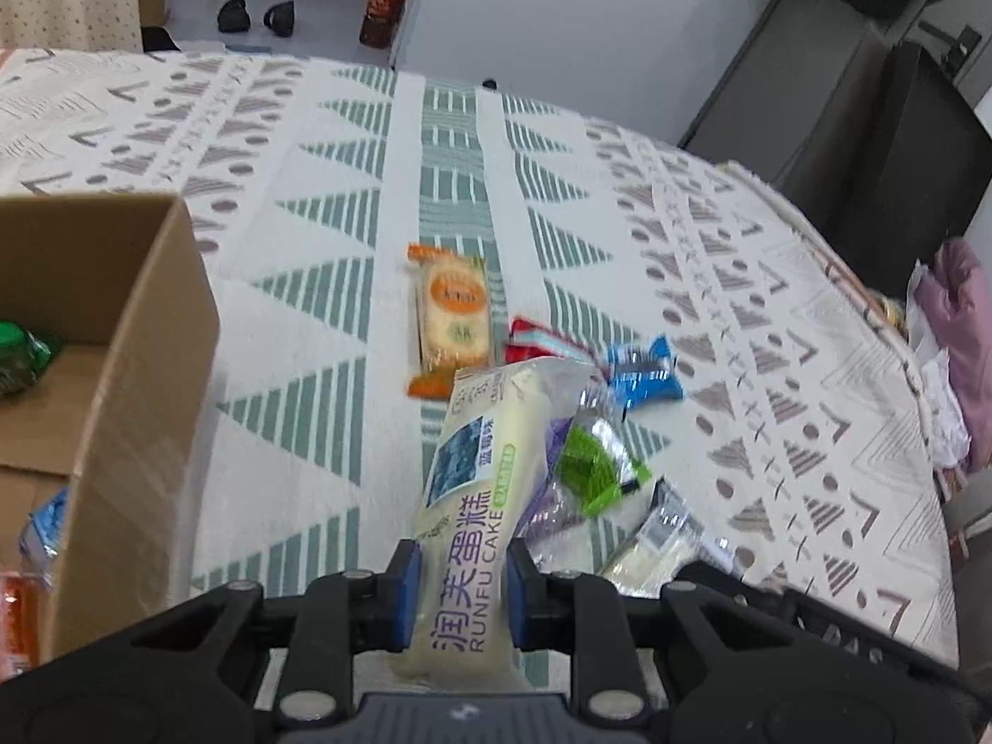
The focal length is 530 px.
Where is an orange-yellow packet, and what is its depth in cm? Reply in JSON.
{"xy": [452, 281], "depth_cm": 29.2}
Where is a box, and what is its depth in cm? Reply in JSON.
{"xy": [106, 274], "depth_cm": 17.4}
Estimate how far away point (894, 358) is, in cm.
40.2
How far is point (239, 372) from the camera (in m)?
0.24
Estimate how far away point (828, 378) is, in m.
0.40
